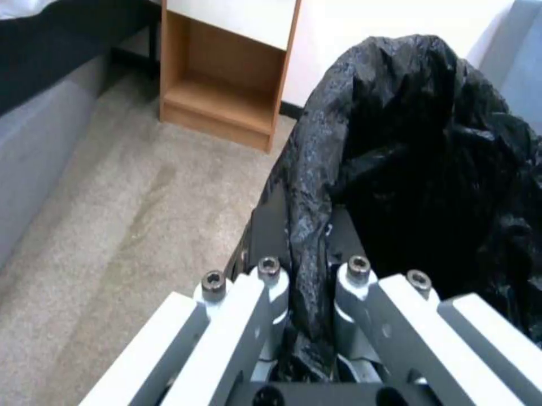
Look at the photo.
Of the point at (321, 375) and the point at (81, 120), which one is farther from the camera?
The point at (81, 120).
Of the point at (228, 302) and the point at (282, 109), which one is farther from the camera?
The point at (282, 109).
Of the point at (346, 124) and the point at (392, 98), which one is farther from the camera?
The point at (392, 98).
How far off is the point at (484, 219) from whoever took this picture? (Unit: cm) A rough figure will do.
Around 20cm.
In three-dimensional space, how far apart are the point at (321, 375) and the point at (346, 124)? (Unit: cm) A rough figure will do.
Around 8cm.
